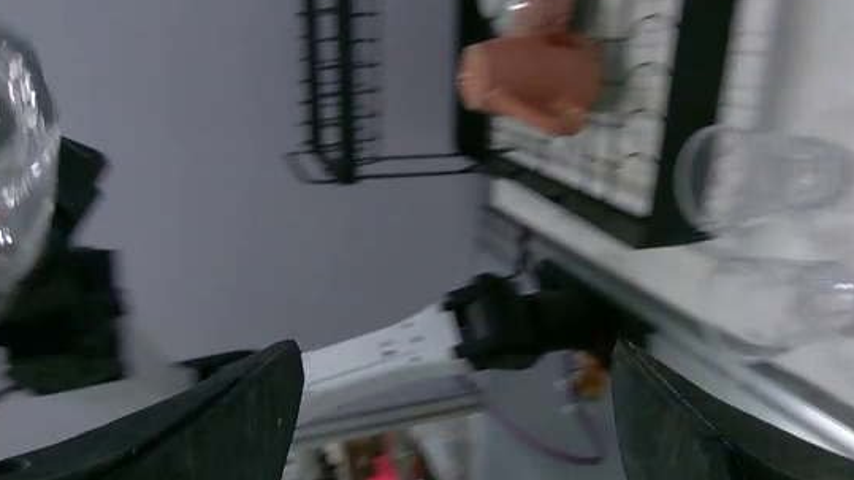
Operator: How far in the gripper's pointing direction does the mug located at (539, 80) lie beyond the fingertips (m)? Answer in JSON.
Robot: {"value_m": 0.391}
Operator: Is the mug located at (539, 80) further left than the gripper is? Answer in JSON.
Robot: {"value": false}
